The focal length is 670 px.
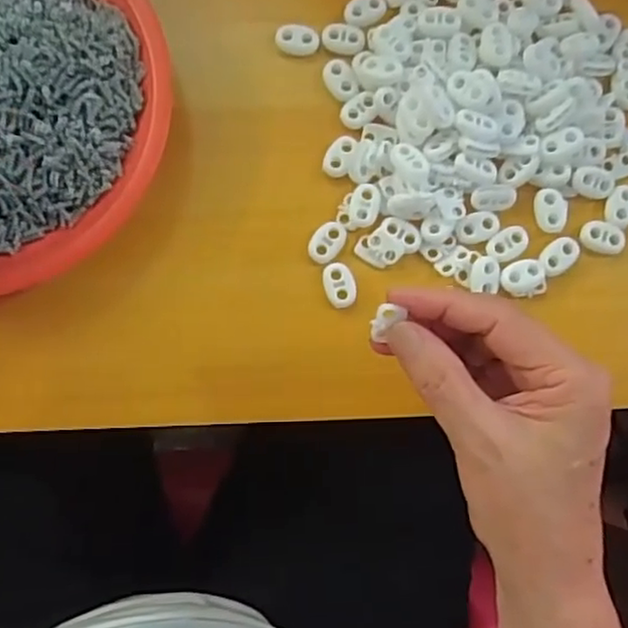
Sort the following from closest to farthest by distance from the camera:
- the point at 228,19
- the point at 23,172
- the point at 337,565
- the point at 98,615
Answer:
the point at 23,172 → the point at 228,19 → the point at 98,615 → the point at 337,565

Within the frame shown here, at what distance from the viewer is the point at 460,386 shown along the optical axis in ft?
0.811

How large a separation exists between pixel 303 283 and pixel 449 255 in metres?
0.075

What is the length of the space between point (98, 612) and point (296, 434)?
0.190 m

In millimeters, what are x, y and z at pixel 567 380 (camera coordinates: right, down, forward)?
(92, 24, 243)

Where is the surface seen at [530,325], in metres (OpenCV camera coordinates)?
(0.080, 0.004, 0.247)

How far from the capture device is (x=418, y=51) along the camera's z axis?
344mm

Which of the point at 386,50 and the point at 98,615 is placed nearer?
the point at 386,50

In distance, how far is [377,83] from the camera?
0.341 m

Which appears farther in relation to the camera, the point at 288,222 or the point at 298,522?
the point at 298,522

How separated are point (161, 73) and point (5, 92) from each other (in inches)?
2.80

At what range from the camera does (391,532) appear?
20.54 inches

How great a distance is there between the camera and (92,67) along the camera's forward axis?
12.87 inches

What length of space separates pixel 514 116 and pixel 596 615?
0.753 ft

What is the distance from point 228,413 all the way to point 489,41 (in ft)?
0.742

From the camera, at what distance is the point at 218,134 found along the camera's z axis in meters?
0.350

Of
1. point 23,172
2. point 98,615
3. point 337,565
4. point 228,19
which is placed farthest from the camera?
point 337,565

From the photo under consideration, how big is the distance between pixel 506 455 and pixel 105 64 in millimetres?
256

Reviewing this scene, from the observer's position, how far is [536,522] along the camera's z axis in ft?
0.803

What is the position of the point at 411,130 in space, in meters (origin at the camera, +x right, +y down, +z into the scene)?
(0.049, -0.091, 0.335)

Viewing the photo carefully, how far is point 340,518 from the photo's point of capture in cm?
52.9

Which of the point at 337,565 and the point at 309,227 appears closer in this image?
the point at 309,227

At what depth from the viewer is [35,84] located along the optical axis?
12.55 inches
